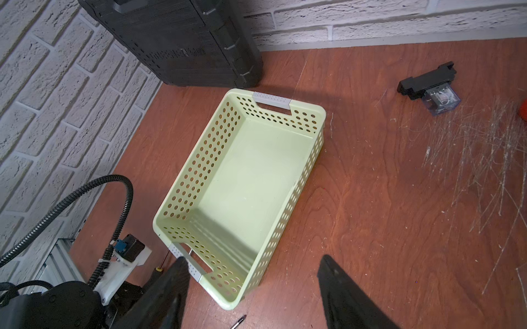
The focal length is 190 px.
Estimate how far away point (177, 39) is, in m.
0.394
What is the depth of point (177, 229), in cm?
36.1
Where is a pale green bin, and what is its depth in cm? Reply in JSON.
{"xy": [257, 176], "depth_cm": 37.9}
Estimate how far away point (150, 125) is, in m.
0.622
